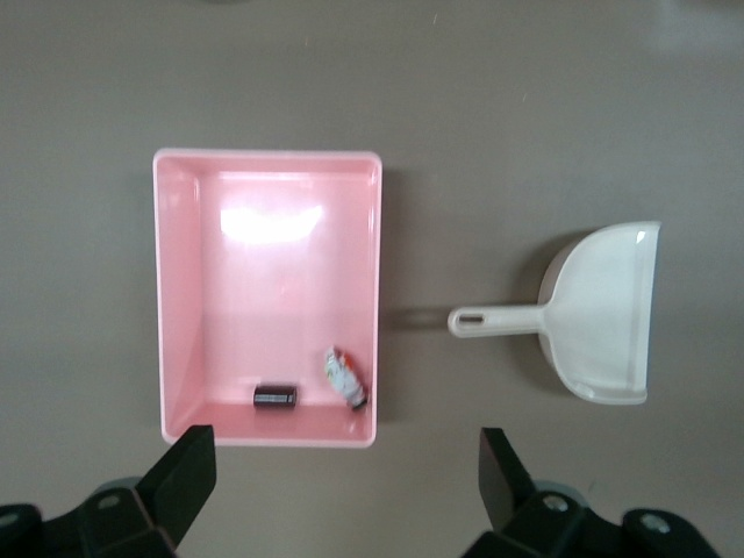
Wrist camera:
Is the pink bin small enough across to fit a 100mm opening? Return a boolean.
false
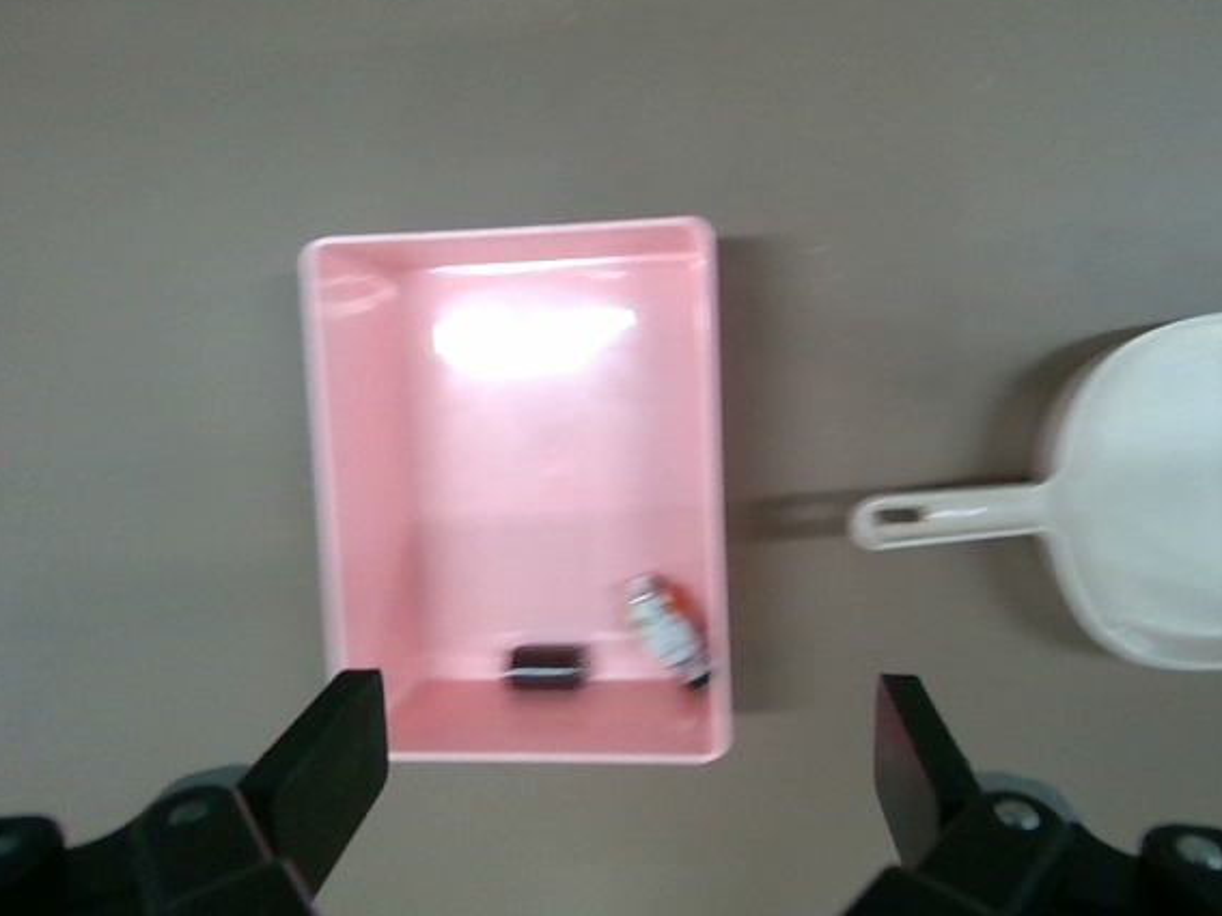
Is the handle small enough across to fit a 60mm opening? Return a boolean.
true
